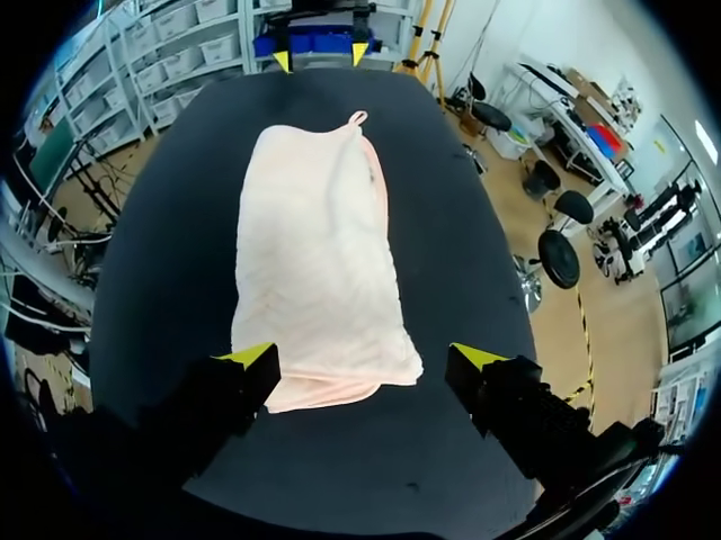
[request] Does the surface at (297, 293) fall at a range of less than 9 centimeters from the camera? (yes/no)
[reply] No
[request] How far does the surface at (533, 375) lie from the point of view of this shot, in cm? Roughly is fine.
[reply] Approximately 6 centimeters
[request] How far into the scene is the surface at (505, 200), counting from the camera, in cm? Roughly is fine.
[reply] Approximately 148 centimeters
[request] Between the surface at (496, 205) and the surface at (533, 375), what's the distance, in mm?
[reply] Approximately 1685 millimeters
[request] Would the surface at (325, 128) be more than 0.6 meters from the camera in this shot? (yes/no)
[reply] No
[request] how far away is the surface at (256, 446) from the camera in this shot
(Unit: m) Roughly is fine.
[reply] Approximately 0.17 meters
